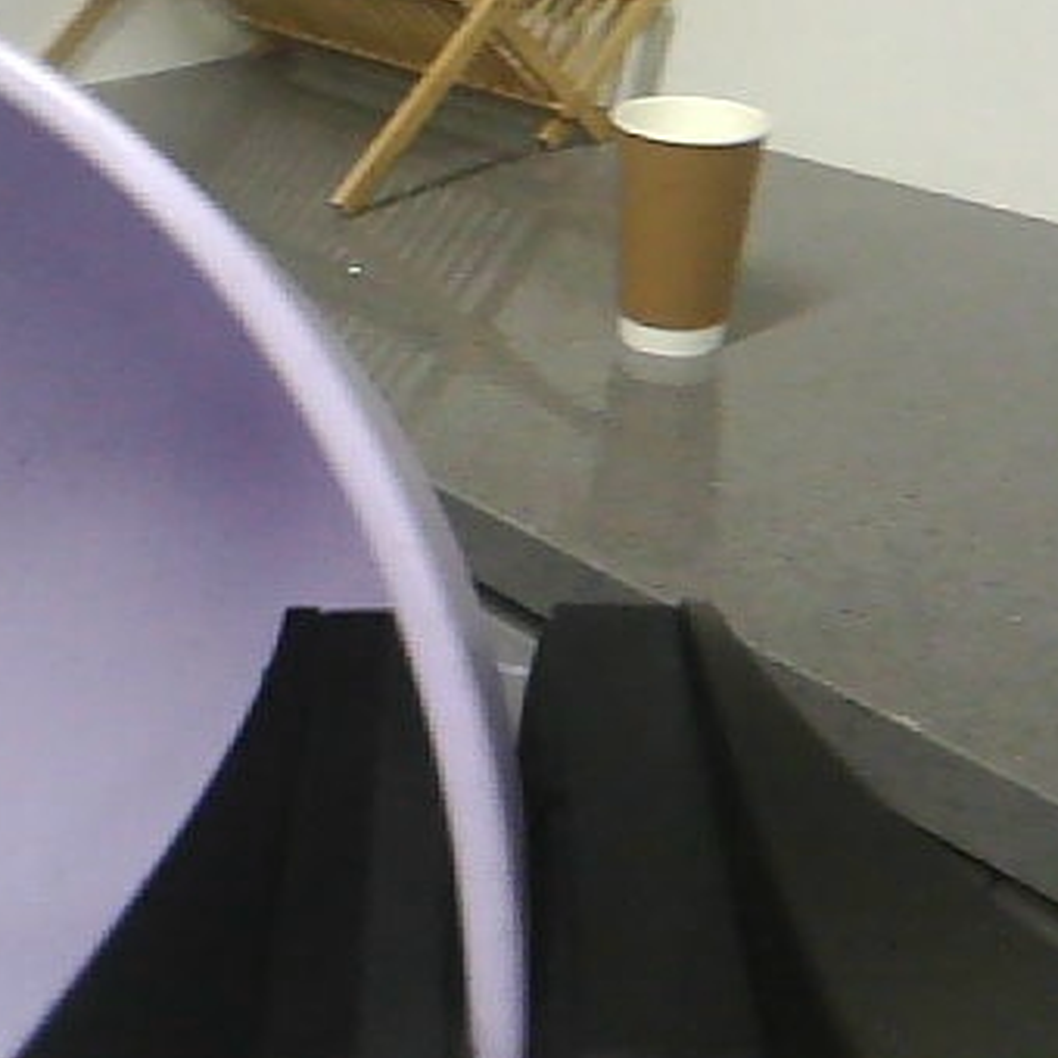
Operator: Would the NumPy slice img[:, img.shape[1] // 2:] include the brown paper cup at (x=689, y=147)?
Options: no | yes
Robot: yes
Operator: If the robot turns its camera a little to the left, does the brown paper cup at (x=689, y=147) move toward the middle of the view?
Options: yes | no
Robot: no
